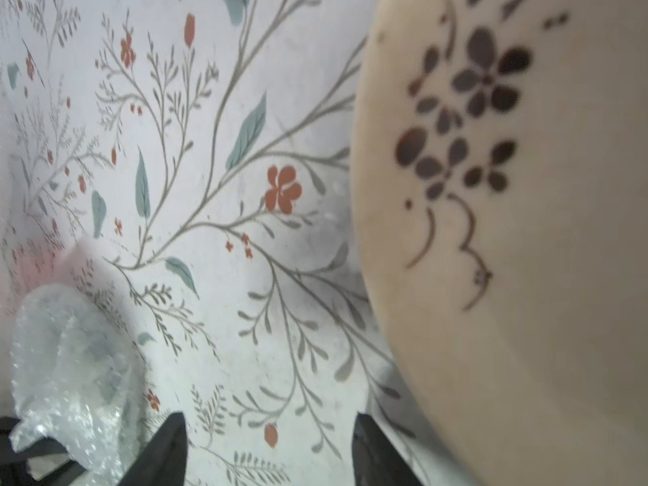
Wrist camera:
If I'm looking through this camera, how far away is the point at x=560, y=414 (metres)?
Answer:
0.075 m
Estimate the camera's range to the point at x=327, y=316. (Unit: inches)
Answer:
4.3 in
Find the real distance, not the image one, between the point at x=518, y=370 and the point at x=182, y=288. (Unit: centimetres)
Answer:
13.2 cm
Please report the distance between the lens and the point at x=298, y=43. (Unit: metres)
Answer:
0.097 m
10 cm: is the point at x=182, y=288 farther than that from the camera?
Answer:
yes
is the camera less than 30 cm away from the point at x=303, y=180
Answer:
yes
